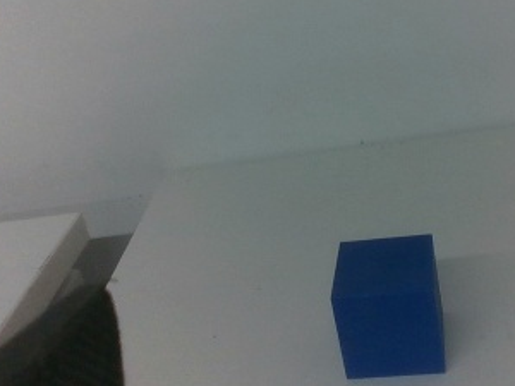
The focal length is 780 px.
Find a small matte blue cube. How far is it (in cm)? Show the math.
Position in the image: (387, 299)
Opposite edges: (381, 238), (392, 375)
Apparent span = sqrt((392 - 381)^2 + (375 - 238)^2) = 137 px
Real span: about 6.9 cm
Depth = focal length * real span / apparent span = 780 * 6.9 / 137 = 39.3 cm
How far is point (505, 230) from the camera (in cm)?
49.7
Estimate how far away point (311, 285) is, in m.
0.48
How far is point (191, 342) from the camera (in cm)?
44.8
